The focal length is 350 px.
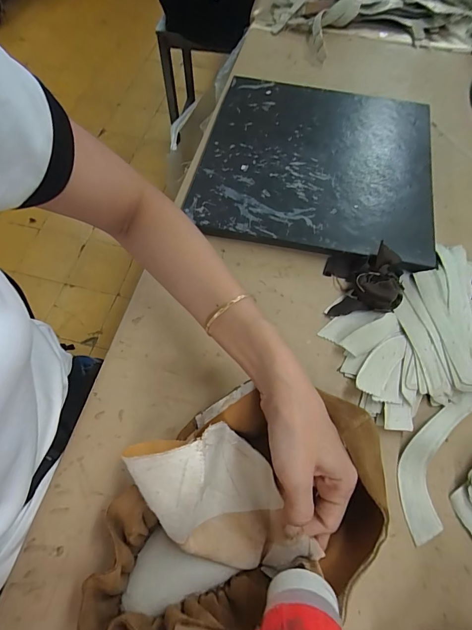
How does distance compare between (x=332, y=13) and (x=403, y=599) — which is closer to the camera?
(x=403, y=599)

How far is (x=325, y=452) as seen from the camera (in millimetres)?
242

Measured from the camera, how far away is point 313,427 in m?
0.24

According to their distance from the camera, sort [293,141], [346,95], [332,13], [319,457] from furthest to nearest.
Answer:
[332,13], [346,95], [293,141], [319,457]

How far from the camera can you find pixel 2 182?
206 millimetres

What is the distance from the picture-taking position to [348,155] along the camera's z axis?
476mm

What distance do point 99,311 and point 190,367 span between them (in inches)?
36.80

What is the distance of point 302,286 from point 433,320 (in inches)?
5.71

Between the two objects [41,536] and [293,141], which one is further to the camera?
[293,141]

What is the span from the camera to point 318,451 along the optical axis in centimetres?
24.0

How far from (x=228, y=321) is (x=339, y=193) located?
0.880 ft

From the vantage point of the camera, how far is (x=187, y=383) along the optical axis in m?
0.36

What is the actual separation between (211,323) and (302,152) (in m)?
0.32

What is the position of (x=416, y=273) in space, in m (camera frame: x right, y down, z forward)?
(0.210, -0.049, 0.404)

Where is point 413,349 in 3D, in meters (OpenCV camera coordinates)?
(0.186, 0.036, 0.363)

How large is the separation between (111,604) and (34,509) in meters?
0.11

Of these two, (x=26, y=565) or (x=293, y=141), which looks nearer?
(x=26, y=565)

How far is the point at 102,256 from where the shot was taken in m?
1.32

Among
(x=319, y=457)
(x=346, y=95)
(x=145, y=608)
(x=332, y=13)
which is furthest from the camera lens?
(x=332, y=13)

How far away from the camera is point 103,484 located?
31.7 cm

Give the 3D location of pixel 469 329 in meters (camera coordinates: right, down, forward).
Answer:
(0.244, 0.015, 0.362)

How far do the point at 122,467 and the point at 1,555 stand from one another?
116mm

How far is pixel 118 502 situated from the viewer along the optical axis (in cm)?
26.9
